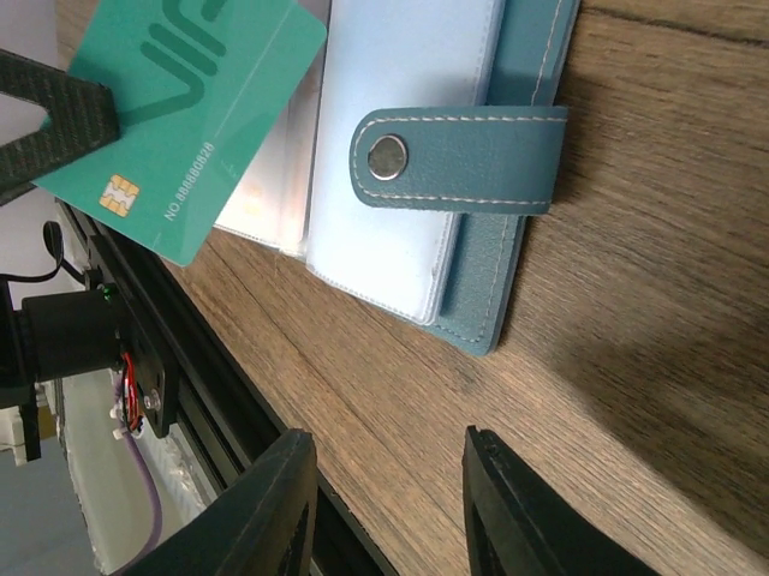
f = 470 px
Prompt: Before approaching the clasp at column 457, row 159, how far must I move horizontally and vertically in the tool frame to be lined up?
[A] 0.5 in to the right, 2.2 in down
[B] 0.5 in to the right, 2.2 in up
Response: [B] 0.5 in to the right, 2.2 in up

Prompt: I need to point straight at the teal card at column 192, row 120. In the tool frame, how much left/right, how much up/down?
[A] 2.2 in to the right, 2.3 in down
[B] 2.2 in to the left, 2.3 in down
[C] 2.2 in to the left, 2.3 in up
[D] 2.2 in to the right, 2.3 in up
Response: [C] 2.2 in to the left, 2.3 in up

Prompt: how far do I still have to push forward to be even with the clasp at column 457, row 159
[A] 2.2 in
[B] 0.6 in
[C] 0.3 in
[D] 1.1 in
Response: [D] 1.1 in

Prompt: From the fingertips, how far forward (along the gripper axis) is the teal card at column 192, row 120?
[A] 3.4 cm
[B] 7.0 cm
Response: [B] 7.0 cm

